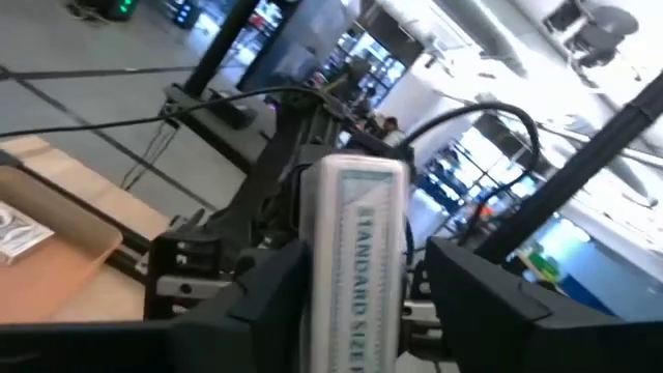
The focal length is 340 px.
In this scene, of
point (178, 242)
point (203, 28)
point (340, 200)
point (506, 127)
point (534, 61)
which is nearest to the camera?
point (340, 200)

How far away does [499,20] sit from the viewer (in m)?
3.650

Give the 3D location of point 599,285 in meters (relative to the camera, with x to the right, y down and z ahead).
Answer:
(2.749, 0.988, 3.442)

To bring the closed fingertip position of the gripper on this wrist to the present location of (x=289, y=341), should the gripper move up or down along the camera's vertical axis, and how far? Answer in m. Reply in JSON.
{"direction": "down", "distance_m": 0.018}

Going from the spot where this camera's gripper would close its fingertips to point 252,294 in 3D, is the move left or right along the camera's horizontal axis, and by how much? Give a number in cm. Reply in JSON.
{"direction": "left", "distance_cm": 2.7}

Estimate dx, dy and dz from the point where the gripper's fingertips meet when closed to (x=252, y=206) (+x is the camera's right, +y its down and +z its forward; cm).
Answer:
(-13.8, 0.7, 41.6)

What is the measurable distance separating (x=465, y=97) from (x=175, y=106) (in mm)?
4360

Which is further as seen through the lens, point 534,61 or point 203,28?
point 203,28

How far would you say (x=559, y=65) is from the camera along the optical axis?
3.515 metres

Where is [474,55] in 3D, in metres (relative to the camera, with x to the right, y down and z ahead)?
(1.818, -1.741, 4.309)

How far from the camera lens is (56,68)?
2357 millimetres

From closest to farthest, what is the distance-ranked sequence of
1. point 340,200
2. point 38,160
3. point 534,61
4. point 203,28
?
point 340,200, point 38,160, point 534,61, point 203,28

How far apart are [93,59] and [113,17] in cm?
130.1

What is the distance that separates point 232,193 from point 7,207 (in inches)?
90.56

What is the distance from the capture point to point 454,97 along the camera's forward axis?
179.32 inches

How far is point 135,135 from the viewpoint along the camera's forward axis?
2402mm

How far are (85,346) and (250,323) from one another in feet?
0.086

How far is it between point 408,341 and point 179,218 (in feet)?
1.975

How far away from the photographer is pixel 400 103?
4.651m

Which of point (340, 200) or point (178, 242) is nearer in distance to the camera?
point (340, 200)

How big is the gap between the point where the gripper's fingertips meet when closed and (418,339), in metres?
0.127

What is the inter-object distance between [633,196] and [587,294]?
147.1cm

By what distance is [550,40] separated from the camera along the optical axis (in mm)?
3524

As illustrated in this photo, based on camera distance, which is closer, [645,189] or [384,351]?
[384,351]

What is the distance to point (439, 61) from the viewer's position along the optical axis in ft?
14.638

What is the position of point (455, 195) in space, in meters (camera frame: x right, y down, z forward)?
(1.654, 0.070, 4.582)

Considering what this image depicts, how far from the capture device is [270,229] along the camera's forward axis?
31.7cm
